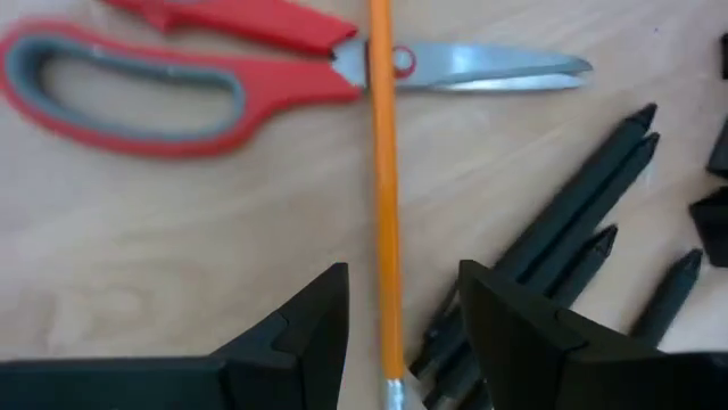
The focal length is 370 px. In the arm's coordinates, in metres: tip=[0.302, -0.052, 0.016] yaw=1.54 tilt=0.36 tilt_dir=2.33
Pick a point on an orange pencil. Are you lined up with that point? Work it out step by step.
Orange pencil: pixel (385, 204)
Where the gripper would land: (382, 258)
Offset right in the picture ≈ 0.000 m
Offset up in the picture ≈ 0.019 m
Picture right, in the arm's axes = (cos(yaw), sin(yaw)) = (cos(1.54), sin(1.54)) = (0.031, 1.000)
Picture up, in the arm's axes = (-sin(yaw), cos(yaw)) = (-1.000, 0.031)
Move = offset right * picture right + offset up * picture up = 0.000 * (0.031, 1.000) + 0.019 * (-1.000, 0.031) = (-0.019, 0.001) m
Target = tip + move = (0.302, -0.052) + (-0.019, 0.001) = (0.283, -0.051) m
Distance to move = sqrt((-0.019)^2 + 0.001^2) = 0.019 m
Lined up (within 0.02 m)? 0.019 < 0.02, so yes
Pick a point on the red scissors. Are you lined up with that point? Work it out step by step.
Red scissors: pixel (216, 72)
Where the gripper would land: (382, 258)
Offset right in the picture ≈ -0.053 m
Offset up in the picture ≈ 0.061 m
Picture right, in the arm's axes = (cos(yaw), sin(yaw)) = (cos(1.54), sin(1.54)) = (0.031, 1.000)
Picture up, in the arm's axes = (-sin(yaw), cos(yaw)) = (-1.000, 0.031)
Move = offset right * picture right + offset up * picture up = -0.053 * (0.031, 1.000) + 0.061 * (-1.000, 0.031) = (-0.063, -0.051) m
Target = tip + move = (0.302, -0.052) + (-0.063, -0.051) = (0.239, -0.103) m
Distance to move = sqrt((-0.063)^2 + (-0.051)^2) = 0.081 m
Lined up (within 0.02 m)? 0.081 >= 0.02, so no
